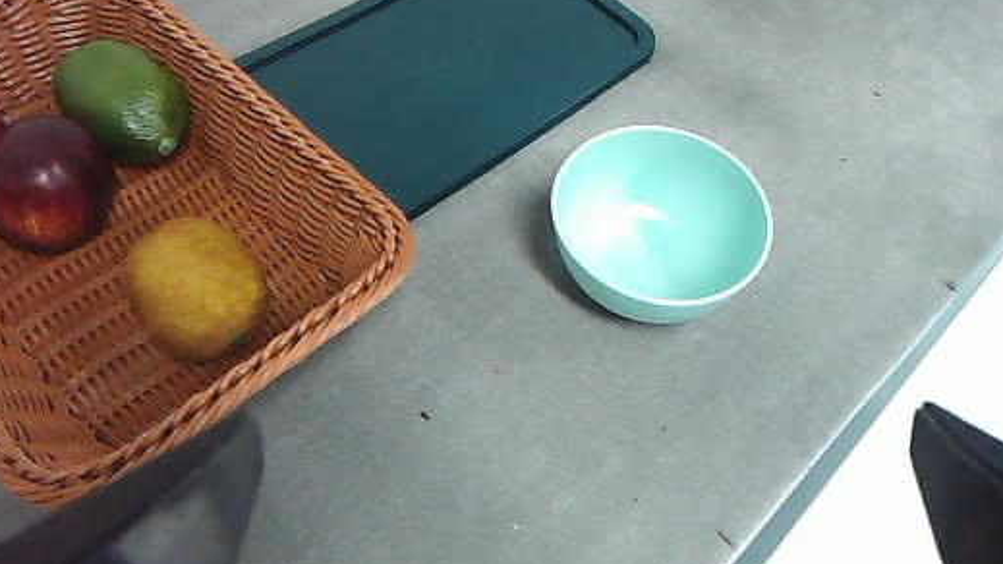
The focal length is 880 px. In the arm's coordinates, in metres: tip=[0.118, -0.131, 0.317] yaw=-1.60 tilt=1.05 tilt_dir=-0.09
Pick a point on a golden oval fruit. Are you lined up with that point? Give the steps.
Golden oval fruit: pixel (194, 288)
Where the gripper would land if lowered vertically: below the picture
Gap right in the picture: about -0.161 m
Gap up in the picture: about 0.177 m
Picture right, in the arm's axes = (cos(yaw), sin(yaw)) = (cos(-1.60), sin(-1.60)) = (-0.029, -1.000)
Picture up, in the arm's axes = (-sin(yaw), cos(yaw)) = (1.000, -0.029)
Move = gap right * picture right + gap up * picture up = -0.161 * (-0.029, -1.000) + 0.177 * (1.000, -0.029) = (0.182, 0.156) m
Goal = tip + move = (0.118, -0.131) + (0.182, 0.156) = (0.300, 0.025) m
Length of the move = sqrt(0.182^2 + 0.156^2) = 0.240 m
Lined up (within 0.02 m)? 0.240 >= 0.02, so no
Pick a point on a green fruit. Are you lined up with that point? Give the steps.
Green fruit: pixel (124, 99)
Where the gripper would land if lowered vertically: below the picture
Gap right in the picture: about -0.220 m
Gap up in the picture: about 0.283 m
Picture right, in the arm's axes = (cos(yaw), sin(yaw)) = (cos(-1.60), sin(-1.60)) = (-0.029, -1.000)
Picture up, in the arm's axes = (-sin(yaw), cos(yaw)) = (1.000, -0.029)
Move = gap right * picture right + gap up * picture up = -0.220 * (-0.029, -1.000) + 0.283 * (1.000, -0.029) = (0.289, 0.212) m
Goal = tip + move = (0.118, -0.131) + (0.289, 0.212) = (0.407, 0.081) m
Length of the move = sqrt(0.289^2 + 0.212^2) = 0.358 m
Lined up (within 0.02 m)? 0.358 >= 0.02, so no
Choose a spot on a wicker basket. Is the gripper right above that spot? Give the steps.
Wicker basket: pixel (74, 337)
Where the gripper would land if lowered vertically: below the picture
Gap right in the picture: about -0.227 m
Gap up in the picture: about 0.174 m
Picture right, in the arm's axes = (cos(yaw), sin(yaw)) = (cos(-1.60), sin(-1.60)) = (-0.029, -1.000)
Picture up, in the arm's axes = (-sin(yaw), cos(yaw)) = (1.000, -0.029)
Move = gap right * picture right + gap up * picture up = -0.227 * (-0.029, -1.000) + 0.174 * (1.000, -0.029) = (0.181, 0.222) m
Goal = tip + move = (0.118, -0.131) + (0.181, 0.222) = (0.299, 0.091) m
Length of the move = sqrt(0.181^2 + 0.222^2) = 0.286 m
Lined up (within 0.02 m)? 0.286 >= 0.02, so no
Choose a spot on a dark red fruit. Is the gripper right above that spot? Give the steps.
Dark red fruit: pixel (45, 182)
Where the gripper would land if lowered vertically: below the picture
Gap right in the picture: about -0.240 m
Gap up in the picture: about 0.226 m
Picture right, in the arm's axes = (cos(yaw), sin(yaw)) = (cos(-1.60), sin(-1.60)) = (-0.029, -1.000)
Picture up, in the arm's axes = (-sin(yaw), cos(yaw)) = (1.000, -0.029)
Move = gap right * picture right + gap up * picture up = -0.240 * (-0.029, -1.000) + 0.226 * (1.000, -0.029) = (0.233, 0.233) m
Goal = tip + move = (0.118, -0.131) + (0.233, 0.233) = (0.351, 0.102) m
Length of the move = sqrt(0.233^2 + 0.233^2) = 0.330 m
Lined up (within 0.02 m)? 0.330 >= 0.02, so no
